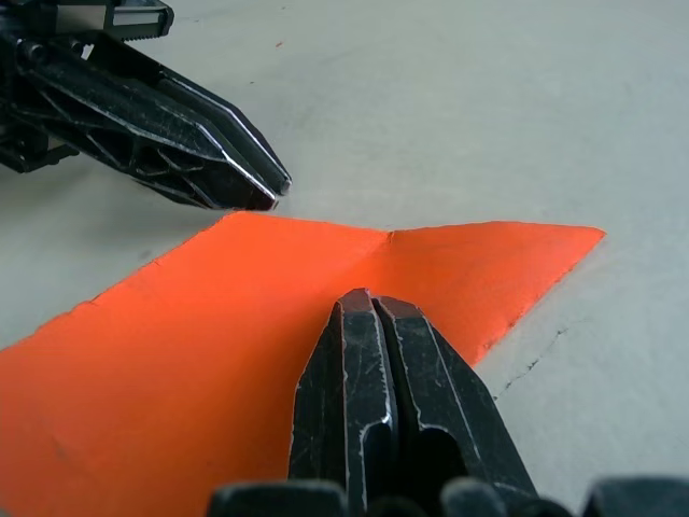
closer to camera (the point at <558, 312> vs the point at <433, 162>):
point at <558, 312>
the point at <459, 331> depth (from camera) (millimetres):
94
further back: the point at <359, 215> or the point at <684, 346>:
point at <359, 215>
the point at <550, 432> depth (from camera) (millimetres):
86
estimated depth of the point at <241, 349> (millimetres):
102
3D dist the point at <241, 349> to the point at <359, 215> (millimetres):
57
the point at <433, 162> to the point at <684, 346> straight line (millimetres):
88
